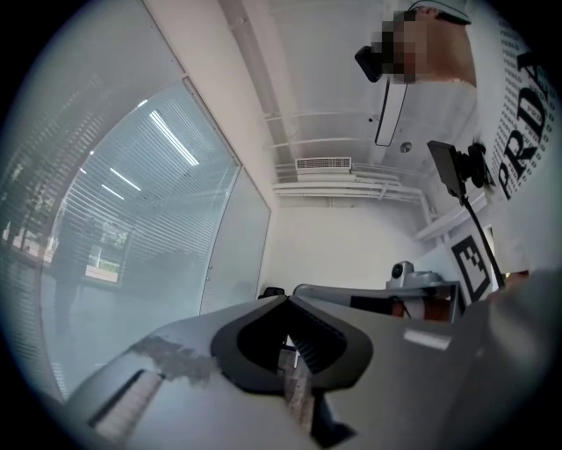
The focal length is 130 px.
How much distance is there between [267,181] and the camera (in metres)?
2.187

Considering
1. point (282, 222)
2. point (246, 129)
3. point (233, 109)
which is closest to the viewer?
point (233, 109)

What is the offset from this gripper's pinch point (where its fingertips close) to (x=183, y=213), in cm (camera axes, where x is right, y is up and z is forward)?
(-72.5, 14.9, 71.2)

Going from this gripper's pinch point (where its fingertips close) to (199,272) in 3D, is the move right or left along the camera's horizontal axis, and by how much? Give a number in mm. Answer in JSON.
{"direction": "left", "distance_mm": 704}

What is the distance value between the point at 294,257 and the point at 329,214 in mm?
1097

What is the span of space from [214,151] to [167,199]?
0.630 metres

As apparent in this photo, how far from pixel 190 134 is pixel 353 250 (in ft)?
8.729

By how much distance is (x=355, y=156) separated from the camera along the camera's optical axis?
6.971 feet

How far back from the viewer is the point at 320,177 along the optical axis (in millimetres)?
2151

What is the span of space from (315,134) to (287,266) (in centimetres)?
231.5

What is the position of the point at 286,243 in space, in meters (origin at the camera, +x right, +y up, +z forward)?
(0.057, -0.306, 2.418)

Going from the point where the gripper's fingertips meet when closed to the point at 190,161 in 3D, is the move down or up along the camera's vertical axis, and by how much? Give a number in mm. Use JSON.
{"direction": "up", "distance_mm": 543}

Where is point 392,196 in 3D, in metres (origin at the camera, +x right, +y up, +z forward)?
(2.018, 0.555, 2.012)

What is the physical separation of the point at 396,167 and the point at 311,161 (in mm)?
1786

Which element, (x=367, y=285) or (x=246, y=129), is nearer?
(x=246, y=129)

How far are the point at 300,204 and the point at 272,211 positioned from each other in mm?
614

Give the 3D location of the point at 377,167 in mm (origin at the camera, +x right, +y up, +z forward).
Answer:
(1713, 1083, 2018)

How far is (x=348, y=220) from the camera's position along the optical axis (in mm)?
2415

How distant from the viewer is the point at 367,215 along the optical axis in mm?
2385

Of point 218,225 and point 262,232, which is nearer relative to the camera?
point 218,225

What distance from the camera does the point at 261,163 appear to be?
1901 mm

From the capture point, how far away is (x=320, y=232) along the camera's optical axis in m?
2.409

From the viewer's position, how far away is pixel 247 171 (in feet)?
5.148

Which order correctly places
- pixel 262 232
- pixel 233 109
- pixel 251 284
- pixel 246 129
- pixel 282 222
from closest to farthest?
1. pixel 233 109
2. pixel 246 129
3. pixel 251 284
4. pixel 262 232
5. pixel 282 222

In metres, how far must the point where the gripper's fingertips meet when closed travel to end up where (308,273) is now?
2.229

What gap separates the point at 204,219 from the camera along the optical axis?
3.324 ft

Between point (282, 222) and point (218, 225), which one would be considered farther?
point (282, 222)
